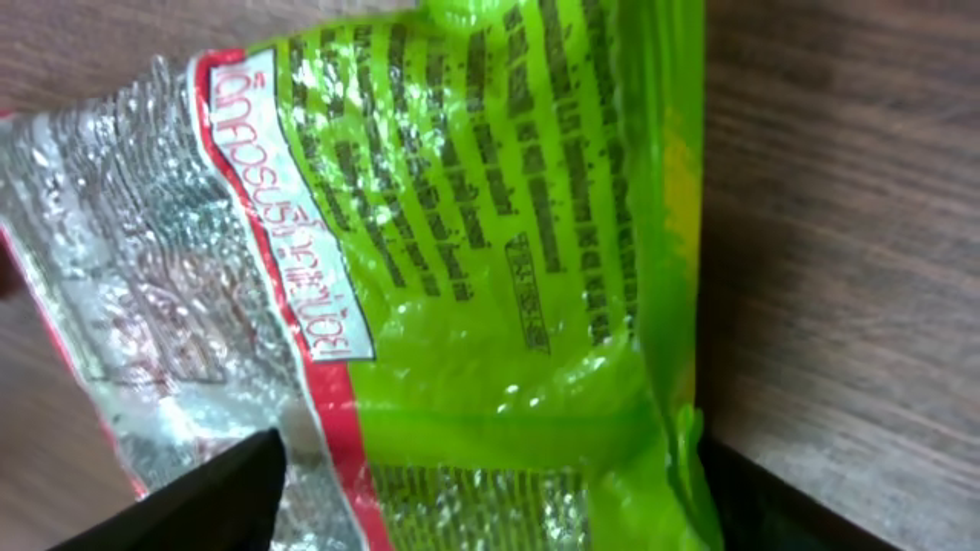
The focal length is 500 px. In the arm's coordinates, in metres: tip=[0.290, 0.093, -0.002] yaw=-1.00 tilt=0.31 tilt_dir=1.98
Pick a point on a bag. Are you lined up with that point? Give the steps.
Bag: at (460, 230)
Spot straight below the gripper: (484, 456)
Gap right in the picture ≈ -0.003 m
Gap up in the picture ≈ 0.046 m
Picture right, in the arm's axes = (cos(yaw), sin(yaw)) = (cos(-1.00), sin(-1.00)) = (0.540, -0.841)
Picture up, in the arm's axes = (-sin(yaw), cos(yaw)) = (0.841, 0.540)
Move = gap right × picture right + gap up × picture up = -0.003 × (0.540, -0.841) + 0.046 × (0.841, 0.540) = (0.037, 0.027) m
Goal = tip + move = (0.290, 0.093) + (0.037, 0.027) = (0.327, 0.120) m
Length of the move = √(0.037² + 0.027²) = 0.046 m
Lined up (within 0.02 m)? 0.046 ≥ 0.02, so no
